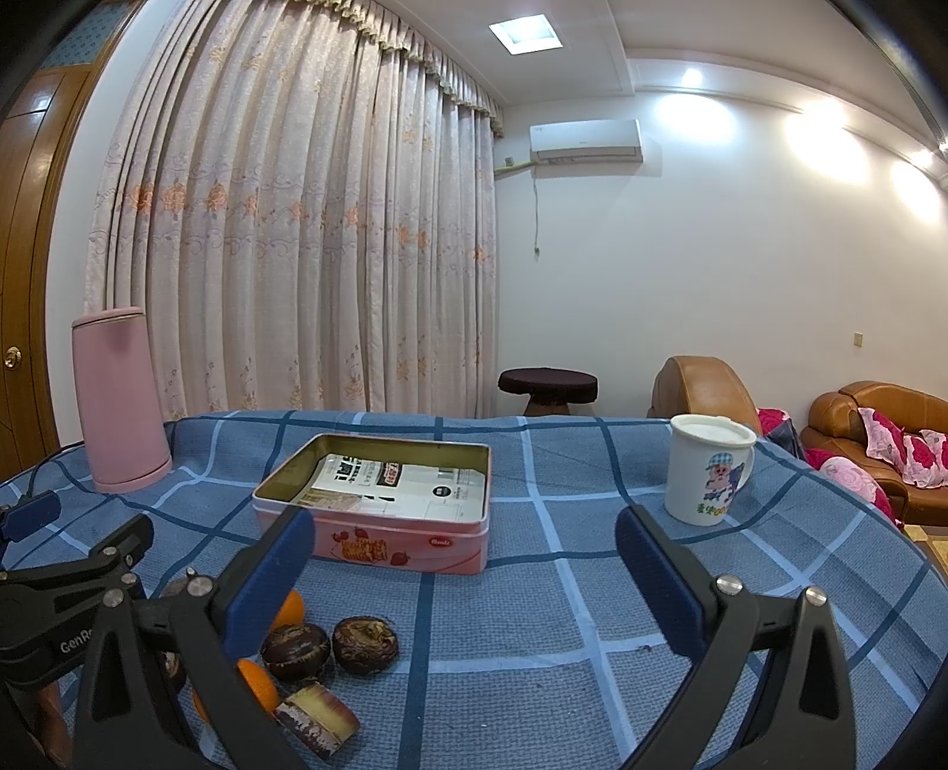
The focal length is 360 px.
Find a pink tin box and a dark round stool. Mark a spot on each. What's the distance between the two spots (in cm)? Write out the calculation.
Pink tin box: pixel (422, 544), depth ≈ 25.5 cm
Dark round stool: pixel (554, 388), depth ≈ 205.7 cm
Gap in the image plane ≈ 59.5 cm
Depth gap = 205.7 - 25.5 = 180.2 cm
Straight-line distance = √(gap in the image plane² + depth gap²) = √(59.5² + 180.2²) = 189.8 cm
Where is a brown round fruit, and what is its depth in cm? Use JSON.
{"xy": [363, 642], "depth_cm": 16.6}
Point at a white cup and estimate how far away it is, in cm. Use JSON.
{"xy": [712, 450], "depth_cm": 28.0}
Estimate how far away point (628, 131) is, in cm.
176.8
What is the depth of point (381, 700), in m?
0.143
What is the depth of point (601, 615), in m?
0.204
